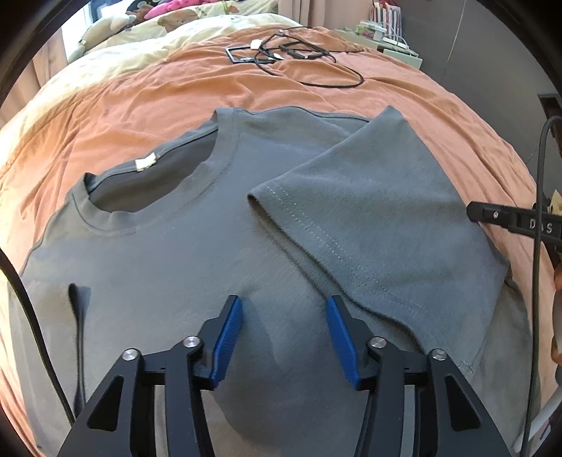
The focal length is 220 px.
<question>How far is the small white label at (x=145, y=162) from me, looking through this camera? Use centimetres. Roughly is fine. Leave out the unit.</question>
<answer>17</answer>
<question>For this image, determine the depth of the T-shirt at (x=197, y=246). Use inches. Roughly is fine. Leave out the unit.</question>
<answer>5</answer>
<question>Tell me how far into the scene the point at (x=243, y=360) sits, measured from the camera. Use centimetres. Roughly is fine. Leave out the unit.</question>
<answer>11</answer>
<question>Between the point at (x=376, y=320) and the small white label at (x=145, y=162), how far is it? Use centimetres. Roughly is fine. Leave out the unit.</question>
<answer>23</answer>
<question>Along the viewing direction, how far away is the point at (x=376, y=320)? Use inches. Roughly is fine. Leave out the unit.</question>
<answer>5</answer>
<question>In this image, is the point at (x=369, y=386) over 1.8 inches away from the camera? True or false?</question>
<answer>true</answer>
